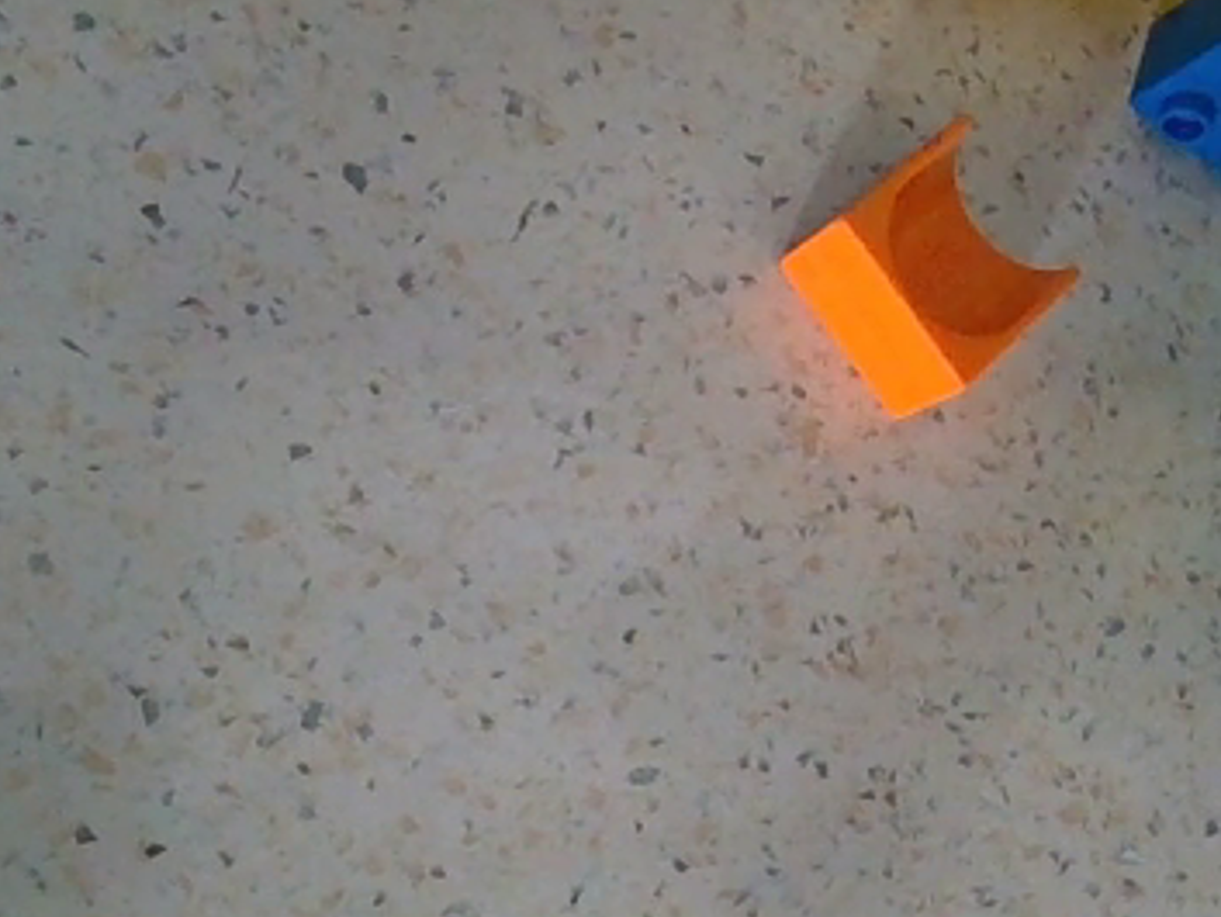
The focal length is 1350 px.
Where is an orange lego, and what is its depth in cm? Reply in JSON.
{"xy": [914, 292], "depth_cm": 19.9}
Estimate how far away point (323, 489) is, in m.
0.18
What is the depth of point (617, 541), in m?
0.20
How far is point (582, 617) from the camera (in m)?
0.19
